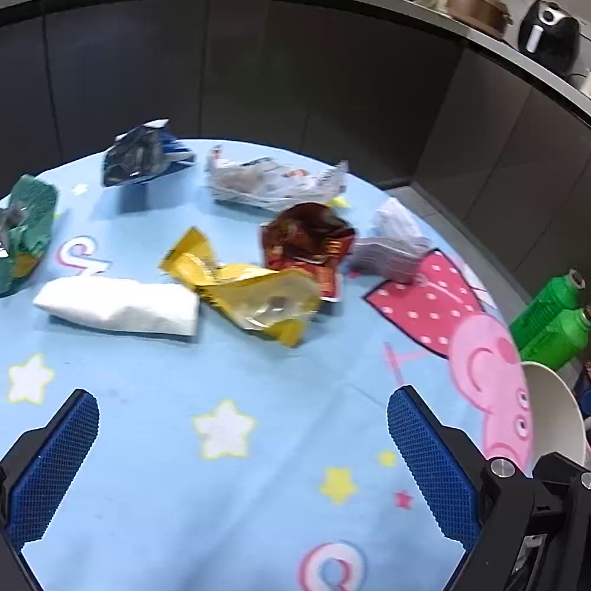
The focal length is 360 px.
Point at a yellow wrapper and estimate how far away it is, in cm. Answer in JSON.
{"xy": [276, 304], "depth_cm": 24.9}
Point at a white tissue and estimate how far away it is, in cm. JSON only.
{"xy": [92, 301], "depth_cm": 24.0}
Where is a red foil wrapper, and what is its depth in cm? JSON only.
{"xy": [306, 237], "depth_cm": 29.2}
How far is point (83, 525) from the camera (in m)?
0.16
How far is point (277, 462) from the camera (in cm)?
20.2
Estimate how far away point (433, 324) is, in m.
0.28
